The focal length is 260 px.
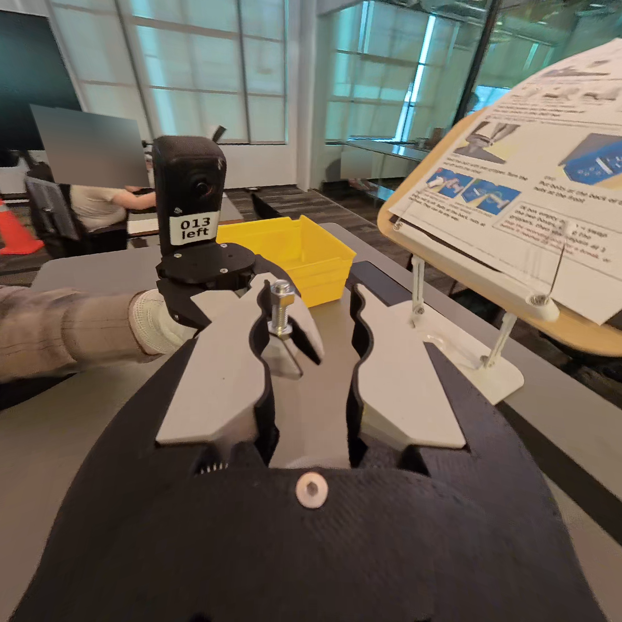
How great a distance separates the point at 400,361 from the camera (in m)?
0.084

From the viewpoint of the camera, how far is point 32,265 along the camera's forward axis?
2.510m

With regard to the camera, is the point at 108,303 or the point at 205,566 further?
the point at 108,303

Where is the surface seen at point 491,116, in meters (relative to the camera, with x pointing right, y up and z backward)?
(0.253, 0.272, -0.365)

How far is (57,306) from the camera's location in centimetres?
28.7

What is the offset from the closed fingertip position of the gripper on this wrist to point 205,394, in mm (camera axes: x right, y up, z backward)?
(-30, -38, 80)

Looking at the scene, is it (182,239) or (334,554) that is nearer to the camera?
(334,554)

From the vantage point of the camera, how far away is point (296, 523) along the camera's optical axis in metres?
0.045

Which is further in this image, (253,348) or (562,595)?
(253,348)

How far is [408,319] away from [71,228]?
193.3cm

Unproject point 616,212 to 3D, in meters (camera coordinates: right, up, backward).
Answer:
(0.283, 0.091, -0.241)

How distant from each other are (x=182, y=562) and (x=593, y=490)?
0.426 m

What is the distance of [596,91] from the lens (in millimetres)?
300

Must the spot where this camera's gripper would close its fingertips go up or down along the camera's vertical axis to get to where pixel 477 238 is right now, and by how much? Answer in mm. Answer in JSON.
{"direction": "up", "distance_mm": 71}

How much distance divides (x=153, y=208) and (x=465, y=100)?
84.51 inches

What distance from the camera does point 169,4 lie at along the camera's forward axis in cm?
342.4

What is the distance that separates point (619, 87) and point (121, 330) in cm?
60.6

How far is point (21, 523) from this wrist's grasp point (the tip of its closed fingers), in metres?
0.338

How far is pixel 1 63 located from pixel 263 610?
12.946 feet

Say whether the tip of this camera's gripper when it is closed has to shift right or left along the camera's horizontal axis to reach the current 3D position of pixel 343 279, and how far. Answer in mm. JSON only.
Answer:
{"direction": "right", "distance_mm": 60}

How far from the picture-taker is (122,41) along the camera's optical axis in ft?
11.234

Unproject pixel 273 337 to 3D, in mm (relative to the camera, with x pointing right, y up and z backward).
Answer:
(-23, -16, -158)

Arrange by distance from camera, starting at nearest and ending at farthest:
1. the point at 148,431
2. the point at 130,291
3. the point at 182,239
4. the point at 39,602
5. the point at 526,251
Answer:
the point at 39,602 < the point at 148,431 < the point at 182,239 < the point at 526,251 < the point at 130,291

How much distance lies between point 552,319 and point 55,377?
0.560 m

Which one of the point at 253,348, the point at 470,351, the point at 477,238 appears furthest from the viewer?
the point at 470,351

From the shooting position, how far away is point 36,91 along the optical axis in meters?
2.335

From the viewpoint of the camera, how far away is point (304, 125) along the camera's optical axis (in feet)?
15.503
